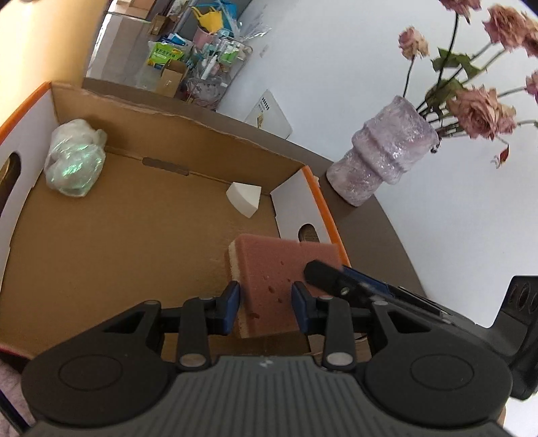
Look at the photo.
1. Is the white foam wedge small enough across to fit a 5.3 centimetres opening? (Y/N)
Y.
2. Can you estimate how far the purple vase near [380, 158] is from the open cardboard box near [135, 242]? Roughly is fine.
43 centimetres.
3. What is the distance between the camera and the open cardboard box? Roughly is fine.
20 centimetres.
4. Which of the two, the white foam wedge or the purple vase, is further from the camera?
The purple vase.
